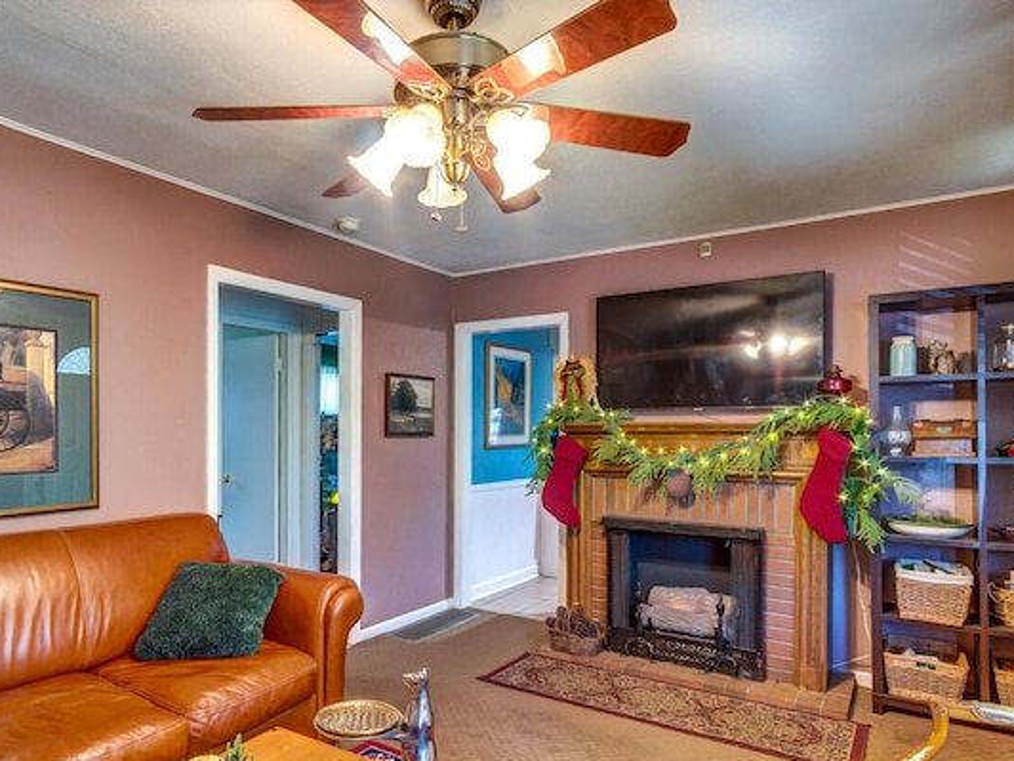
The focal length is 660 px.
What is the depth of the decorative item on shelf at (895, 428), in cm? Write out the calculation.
Opposite edges: (893, 406), (898, 456)
Actual span ≈ 24.0 cm
Span in pixels = √((898 − 893)² + (456 − 406)²) = 50 px
Depth = focal length × actual span ÷ span in pixels = 660 × 24.0 ÷ 50 = 316.8 cm
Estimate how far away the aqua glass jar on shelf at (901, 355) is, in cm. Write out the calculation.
Opposite edges: (903, 334), (903, 376)
Actual span ≈ 19.9 cm
Span in pixels = 376 − 334 = 42 px
Depth = focal length × actual span ÷ span in pixels = 660 × 19.9 ÷ 42 = 312.7 cm
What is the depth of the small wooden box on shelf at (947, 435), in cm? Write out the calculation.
Opposite edges: (911, 436), (976, 436)
Actual span ≈ 30.5 cm
Span in pixels = 976 − 911 = 65 px
Depth = focal length × actual span ÷ span in pixels = 660 × 30.5 ÷ 65 = 309.7 cm
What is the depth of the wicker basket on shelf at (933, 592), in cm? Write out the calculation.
Opposite edges: (894, 592), (972, 592)
Actual span ≈ 35.1 cm
Span in pixels = 972 − 894 = 78 px
Depth = focal length × actual span ÷ span in pixels = 660 × 35.1 ÷ 78 = 297.0 cm
